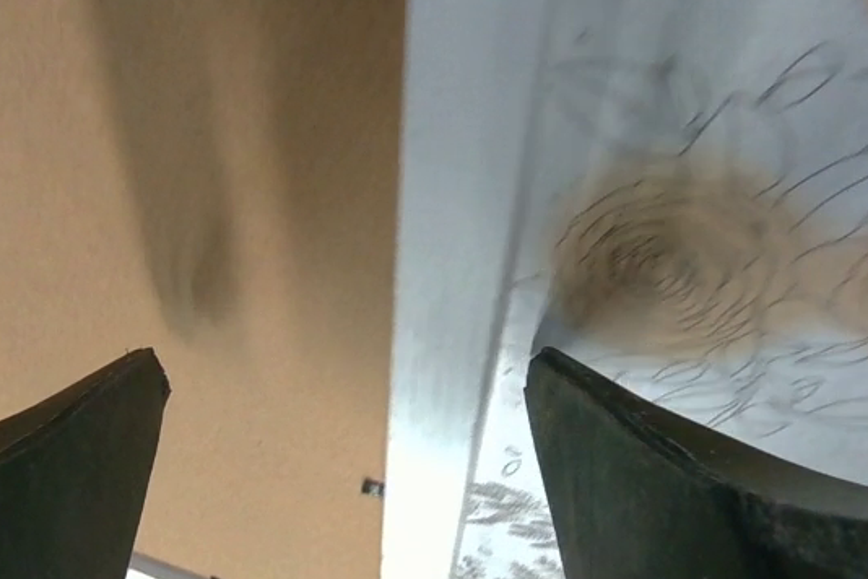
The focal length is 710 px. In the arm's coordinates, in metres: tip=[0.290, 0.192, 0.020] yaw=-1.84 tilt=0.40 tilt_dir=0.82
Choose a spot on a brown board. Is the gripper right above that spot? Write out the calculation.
Brown board: pixel (26, 96)
Where the gripper would land: (369, 310)
Offset right in the picture ~ -0.082 m
Offset up in the picture ~ 0.042 m
Picture right, in the arm's axes = (cos(yaw), sin(yaw)) = (cos(-1.84), sin(-1.84)) = (-0.266, -0.964)
Picture up, in the arm's axes = (-sin(yaw), cos(yaw)) = (0.964, -0.266)
Move = offset right * picture right + offset up * picture up = -0.082 * (-0.266, -0.964) + 0.042 * (0.964, -0.266) = (0.062, 0.068) m
New position = tip + move = (0.290, 0.192) + (0.062, 0.068) = (0.352, 0.260) m
Distance to move = sqrt(0.062**2 + 0.068**2) = 0.092 m
Lined up (within 0.02 m)? 0.092 >= 0.02, so no
